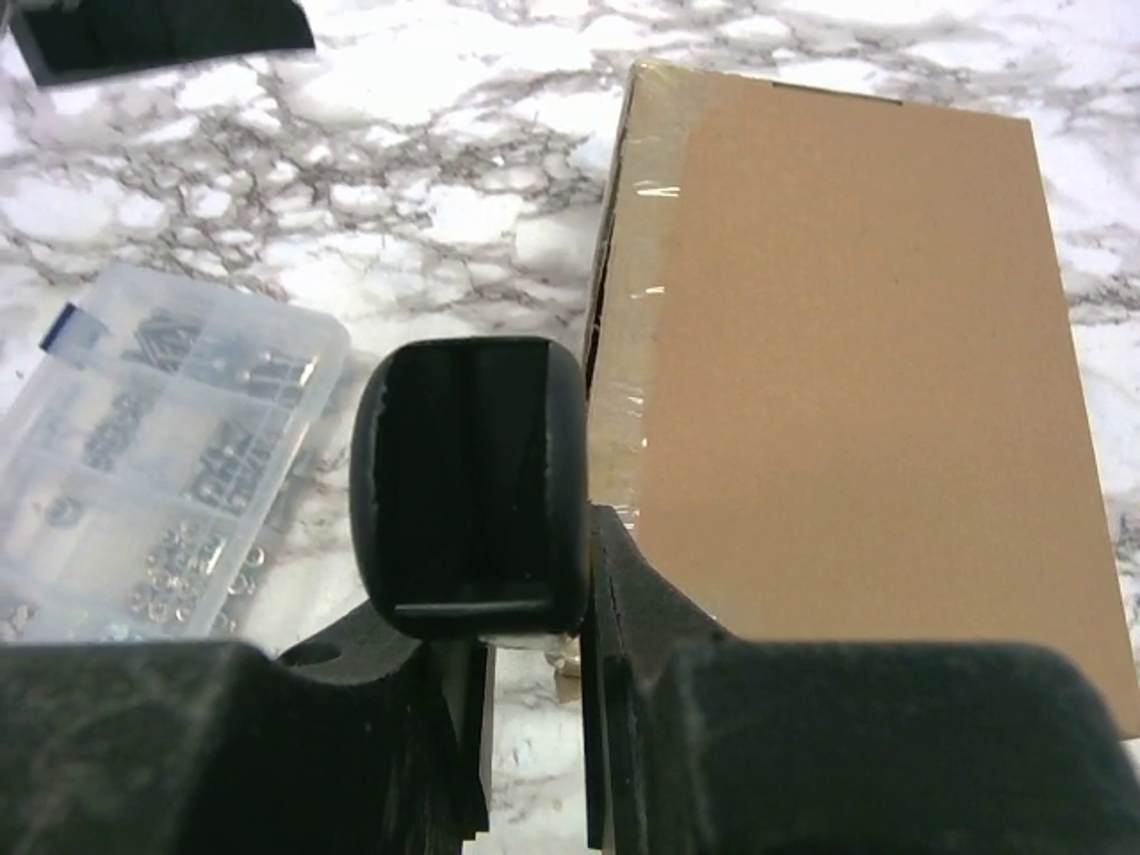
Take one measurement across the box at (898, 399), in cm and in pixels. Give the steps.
Actual size ≈ 18.6 cm
Endpoints: (586, 350), (1087, 429)
Size in the image = √((1087 − 586)² + (429 − 350)²) = 507 px
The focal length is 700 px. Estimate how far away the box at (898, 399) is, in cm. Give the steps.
Distance = focal length × actual size / size in the image = 700 × 18.6 / 507 = 25.7 cm
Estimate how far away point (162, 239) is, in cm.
40.4
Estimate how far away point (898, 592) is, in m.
0.228
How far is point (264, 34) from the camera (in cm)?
22.3
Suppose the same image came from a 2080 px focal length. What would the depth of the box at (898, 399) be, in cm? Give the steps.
Distance = focal length × actual size / size in the image = 2080 × 18.6 / 507 = 76.3 cm
